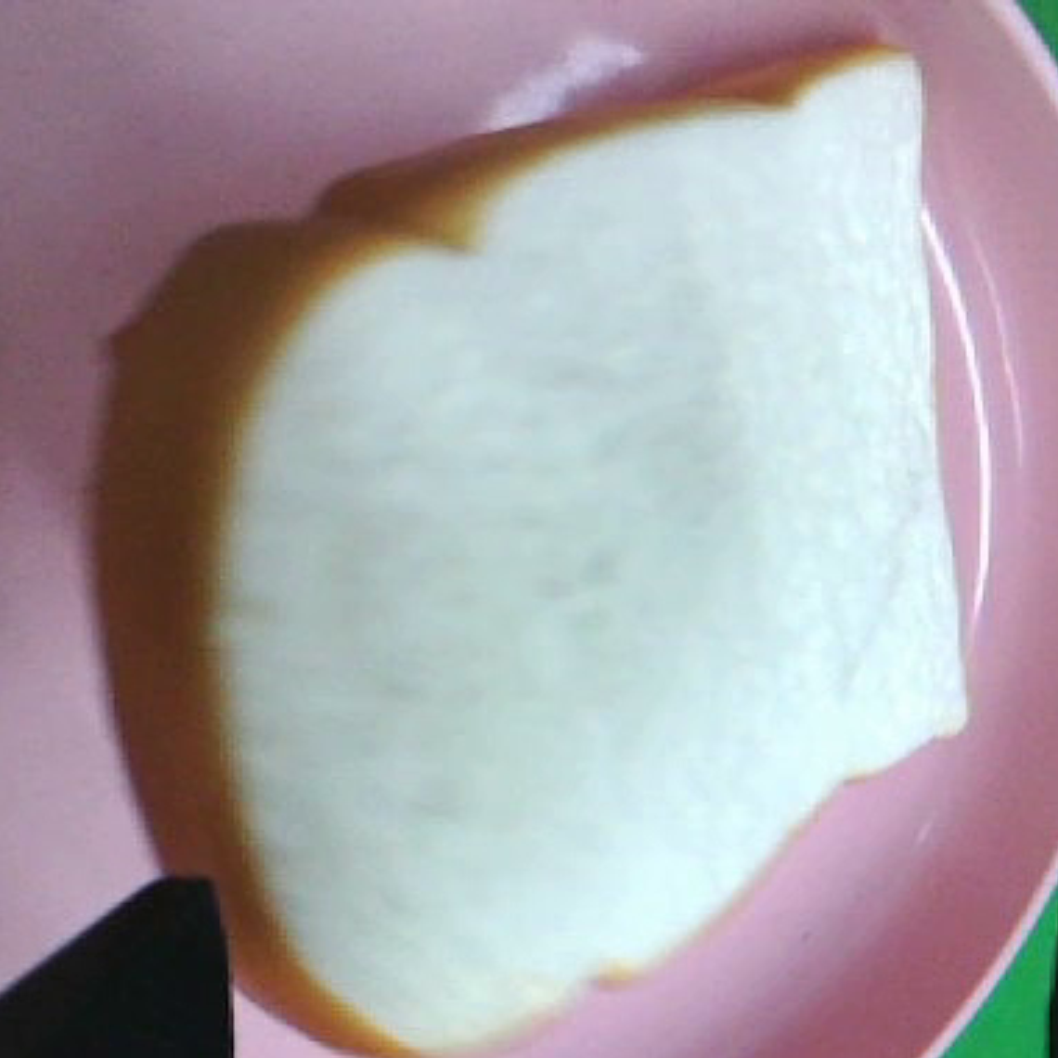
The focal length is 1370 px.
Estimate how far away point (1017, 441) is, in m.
0.227
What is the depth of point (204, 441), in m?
0.153
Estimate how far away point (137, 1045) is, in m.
0.099
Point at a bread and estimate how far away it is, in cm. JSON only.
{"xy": [522, 549], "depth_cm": 17.1}
